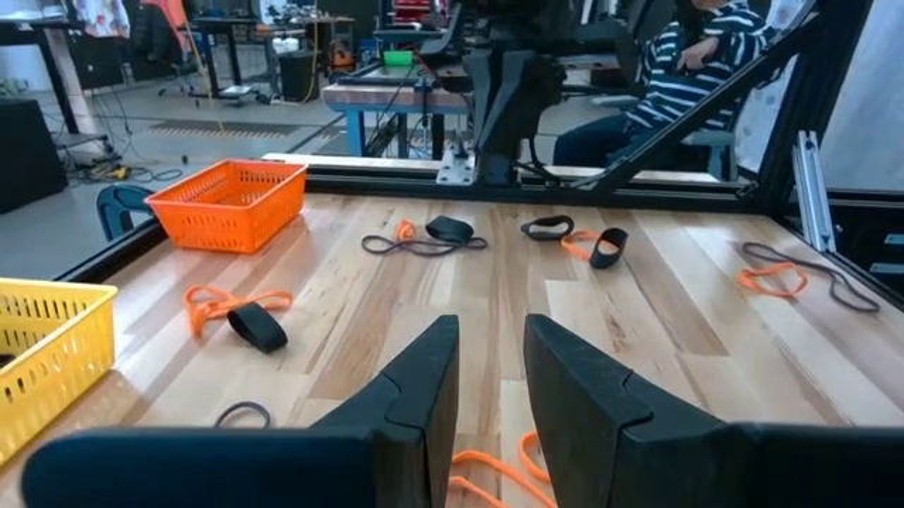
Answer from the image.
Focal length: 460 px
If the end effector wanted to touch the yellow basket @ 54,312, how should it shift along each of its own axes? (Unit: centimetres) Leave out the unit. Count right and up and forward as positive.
-28.5, -8.6, 18.1

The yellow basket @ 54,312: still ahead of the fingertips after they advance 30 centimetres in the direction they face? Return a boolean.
false

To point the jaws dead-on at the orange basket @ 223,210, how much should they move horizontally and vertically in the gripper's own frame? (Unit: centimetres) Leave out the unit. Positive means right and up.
-23.7, -5.4

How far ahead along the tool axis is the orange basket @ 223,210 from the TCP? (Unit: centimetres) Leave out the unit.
33.7

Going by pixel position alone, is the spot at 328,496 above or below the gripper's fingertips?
below

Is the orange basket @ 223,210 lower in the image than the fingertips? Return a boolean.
false

